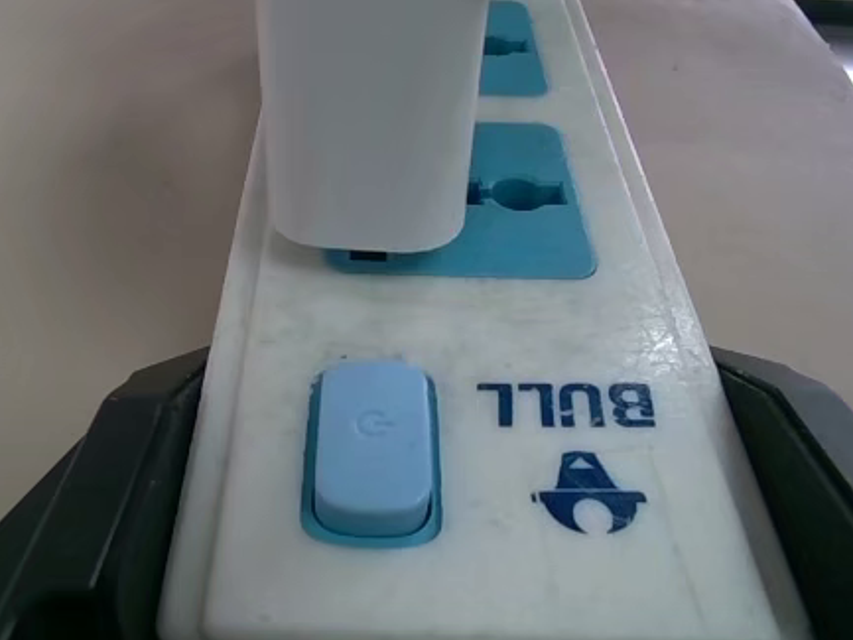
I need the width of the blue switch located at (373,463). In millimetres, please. The width across the blue switch located at (373,463) works out to 12 millimetres.
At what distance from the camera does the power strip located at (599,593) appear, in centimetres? In camera coordinates, the power strip located at (599,593) has a depth of 7 centimetres.
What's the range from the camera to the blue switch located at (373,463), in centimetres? Seen from the camera, the blue switch located at (373,463) lies at a depth of 7 centimetres.
